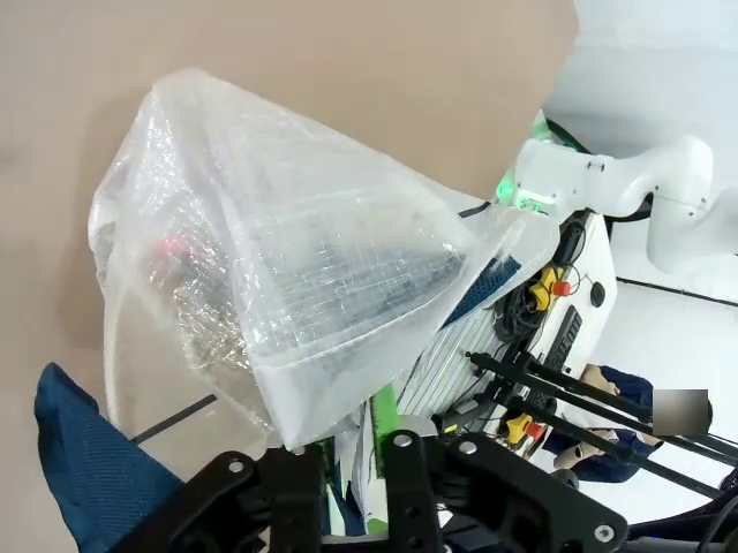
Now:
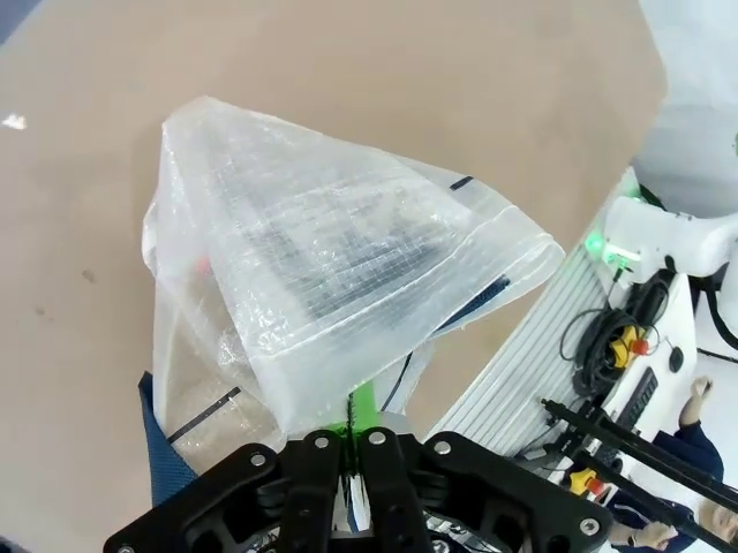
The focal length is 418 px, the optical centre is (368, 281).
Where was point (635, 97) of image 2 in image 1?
[549, 40]
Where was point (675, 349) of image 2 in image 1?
[595, 284]
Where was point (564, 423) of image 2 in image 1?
[491, 373]
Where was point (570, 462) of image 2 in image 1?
[504, 409]
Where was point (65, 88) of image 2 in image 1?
out of view
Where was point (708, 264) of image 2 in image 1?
[627, 207]
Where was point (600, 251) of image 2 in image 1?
[511, 197]
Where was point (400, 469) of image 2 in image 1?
on the gripper
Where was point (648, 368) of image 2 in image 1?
[571, 306]
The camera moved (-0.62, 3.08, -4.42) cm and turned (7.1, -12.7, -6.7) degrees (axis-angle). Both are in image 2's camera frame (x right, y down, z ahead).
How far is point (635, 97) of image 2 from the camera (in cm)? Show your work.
Same point in image 1: (549, 40)
Lens distortion: too large to triangulate
Estimated depth: about 51.0 cm
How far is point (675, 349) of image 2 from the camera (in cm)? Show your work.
Same point in image 1: (595, 284)
Lens distortion: too large to triangulate
Estimated depth: about 86.2 cm
